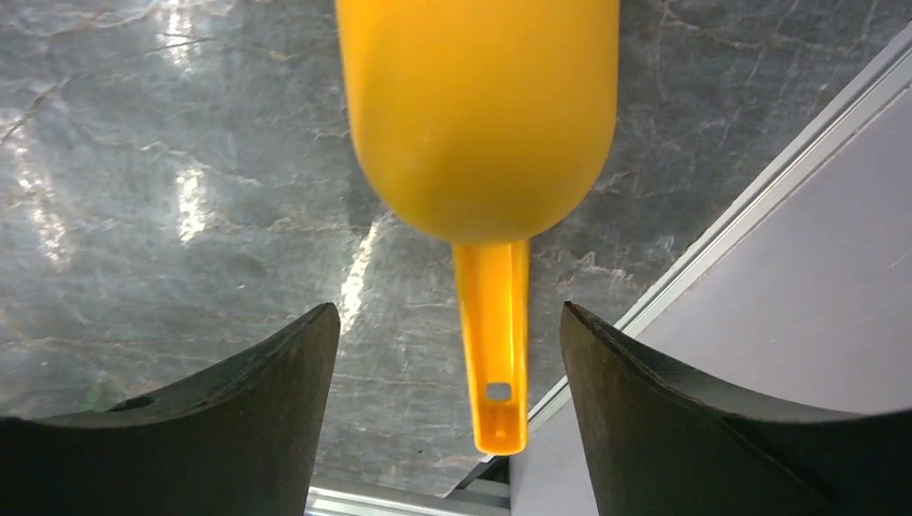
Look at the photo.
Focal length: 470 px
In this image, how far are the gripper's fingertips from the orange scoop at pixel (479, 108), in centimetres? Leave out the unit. 8.1
